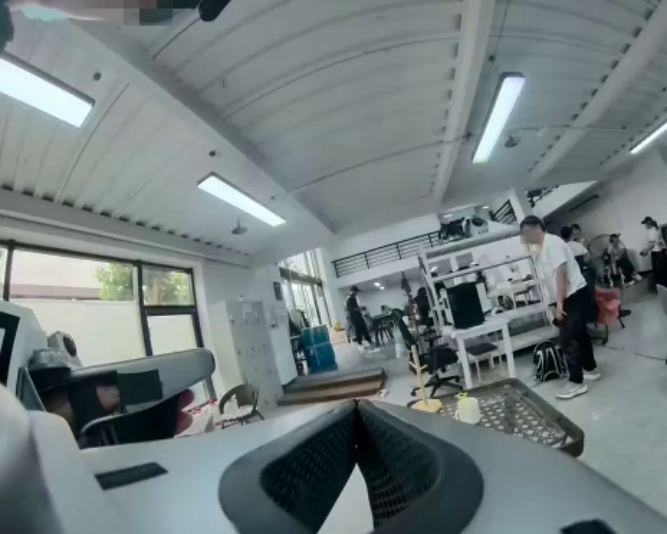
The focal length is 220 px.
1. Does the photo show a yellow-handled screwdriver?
No.
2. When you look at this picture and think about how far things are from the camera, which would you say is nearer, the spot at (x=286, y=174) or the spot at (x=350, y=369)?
The spot at (x=286, y=174).
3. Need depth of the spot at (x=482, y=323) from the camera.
1.87 meters.
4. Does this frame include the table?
Yes.
